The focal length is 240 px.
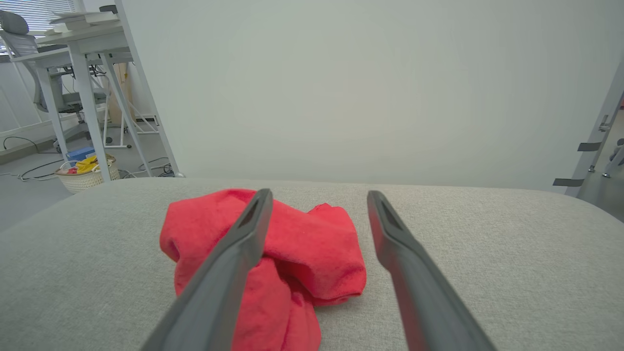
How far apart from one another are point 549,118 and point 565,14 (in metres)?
0.206

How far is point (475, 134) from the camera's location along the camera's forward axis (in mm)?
564

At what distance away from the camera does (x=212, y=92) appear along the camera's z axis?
27.03 inches

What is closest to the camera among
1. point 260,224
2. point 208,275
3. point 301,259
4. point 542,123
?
point 208,275

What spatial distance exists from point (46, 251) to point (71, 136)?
2.693 meters

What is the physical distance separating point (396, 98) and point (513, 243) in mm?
391

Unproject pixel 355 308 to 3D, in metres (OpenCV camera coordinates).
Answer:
(0.042, 0.128, 0.227)

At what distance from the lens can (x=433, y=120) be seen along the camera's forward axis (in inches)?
22.51

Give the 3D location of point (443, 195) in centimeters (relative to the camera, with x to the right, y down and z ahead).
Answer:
(22.8, 3.6, 41.0)

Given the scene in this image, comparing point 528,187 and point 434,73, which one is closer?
point 434,73

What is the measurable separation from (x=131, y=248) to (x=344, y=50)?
558 mm

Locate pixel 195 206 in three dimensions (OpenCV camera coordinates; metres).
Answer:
(-0.090, 0.025, 0.184)

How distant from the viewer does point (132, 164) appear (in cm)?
173.1

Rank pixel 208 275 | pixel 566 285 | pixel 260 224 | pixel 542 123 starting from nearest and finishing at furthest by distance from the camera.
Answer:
pixel 208 275 < pixel 260 224 < pixel 566 285 < pixel 542 123

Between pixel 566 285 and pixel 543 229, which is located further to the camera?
pixel 543 229

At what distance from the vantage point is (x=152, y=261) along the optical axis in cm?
30.1

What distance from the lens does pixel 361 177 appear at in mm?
687

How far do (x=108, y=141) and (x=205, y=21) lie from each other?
93.44 inches

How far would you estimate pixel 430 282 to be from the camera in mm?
65

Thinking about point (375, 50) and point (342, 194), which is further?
point (375, 50)

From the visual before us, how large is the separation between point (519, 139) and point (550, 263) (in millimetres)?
404

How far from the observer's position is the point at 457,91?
532 millimetres

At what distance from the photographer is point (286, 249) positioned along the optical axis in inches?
7.35
